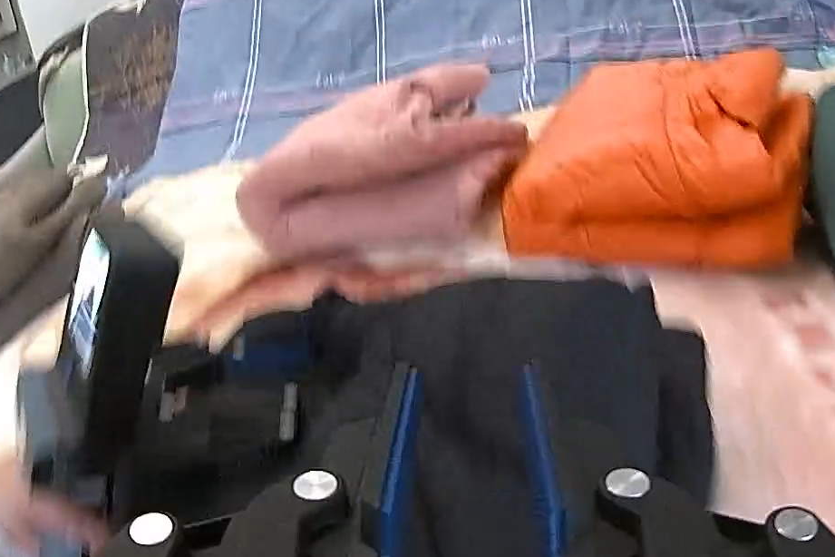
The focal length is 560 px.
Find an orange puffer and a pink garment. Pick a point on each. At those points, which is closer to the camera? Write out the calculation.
Orange puffer: pixel (661, 161), depth ≈ 35.9 cm
Pink garment: pixel (399, 165), depth ≈ 45.3 cm
Depths: 35.9 < 45.3
Closer: orange puffer
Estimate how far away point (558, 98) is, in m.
0.98
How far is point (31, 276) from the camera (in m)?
0.52
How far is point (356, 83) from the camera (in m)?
1.11
